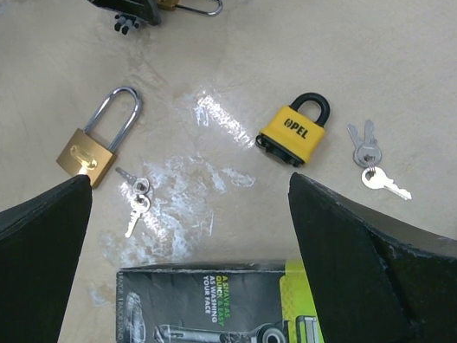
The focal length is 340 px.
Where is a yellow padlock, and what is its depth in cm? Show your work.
Location: (292, 137)
Opposite edges: (277, 114), (320, 139)
Size in the image = √((320 − 277)² + (139 − 114)²) = 50 px
Real size ≈ 4.2 cm
Distance = focal length × real size ÷ size in the image = 340 × 4.2 ÷ 50 = 28.6 cm
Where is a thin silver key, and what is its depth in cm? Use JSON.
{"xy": [142, 203], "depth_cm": 34.7}
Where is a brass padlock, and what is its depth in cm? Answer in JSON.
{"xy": [84, 156], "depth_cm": 36.2}
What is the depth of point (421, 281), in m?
0.063
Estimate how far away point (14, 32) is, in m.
0.458
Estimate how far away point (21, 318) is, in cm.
8.8
